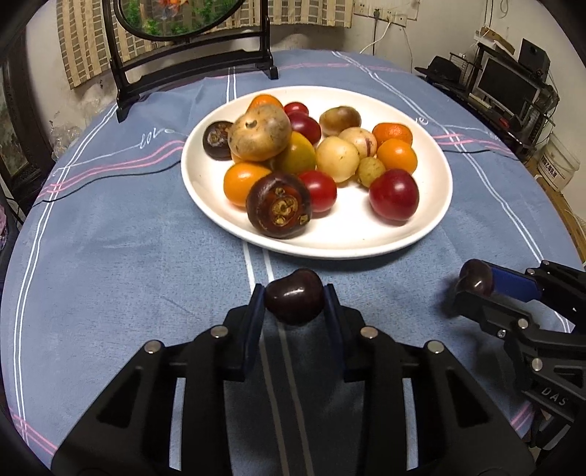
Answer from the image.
How far is the round brown fruit seen at 279,200 from where the picture was taken (centimetres)? Round it.
Approximately 13 centimetres.

What's the actual width across the round brown fruit seen at 279,200 (centimetres)? Round it.
Approximately 4 centimetres.

Depth reading at the white plate seen at 351,232 (centimetres)? Round it.
Approximately 16 centimetres.

